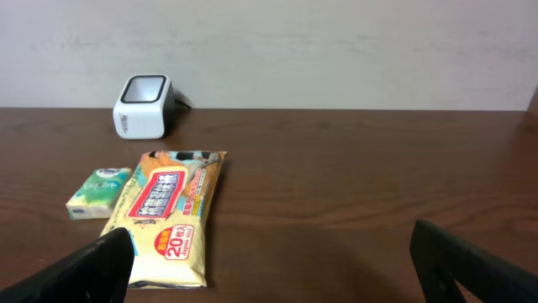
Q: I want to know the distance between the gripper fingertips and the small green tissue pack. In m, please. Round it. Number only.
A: 0.30
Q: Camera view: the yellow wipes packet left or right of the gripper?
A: left
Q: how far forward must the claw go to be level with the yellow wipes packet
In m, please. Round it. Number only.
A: 0.16
